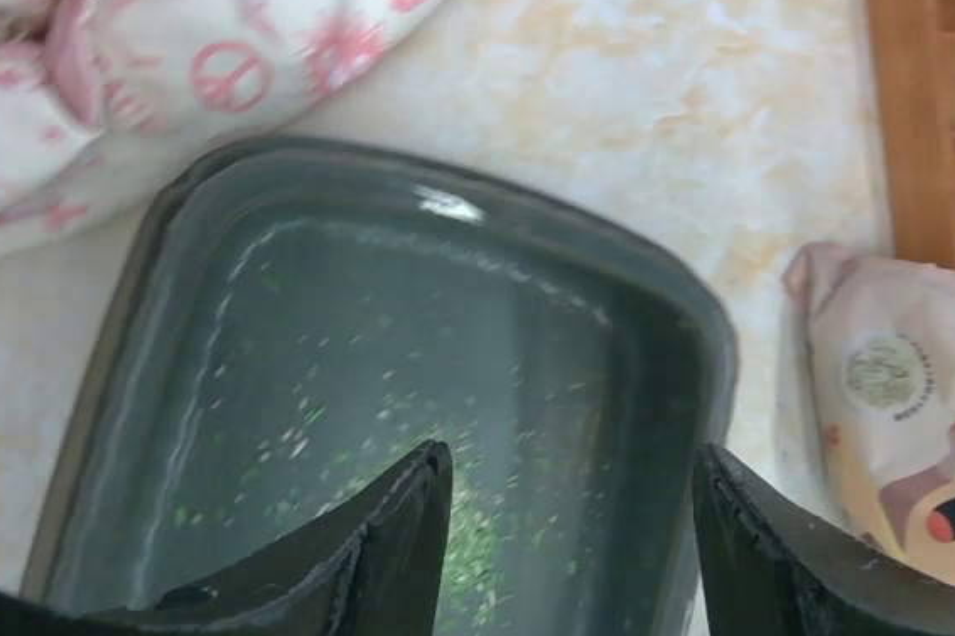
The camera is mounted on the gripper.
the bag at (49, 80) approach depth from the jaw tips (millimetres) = 167
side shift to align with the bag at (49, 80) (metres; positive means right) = -0.190
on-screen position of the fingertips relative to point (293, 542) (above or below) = above
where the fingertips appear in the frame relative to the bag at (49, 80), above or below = below
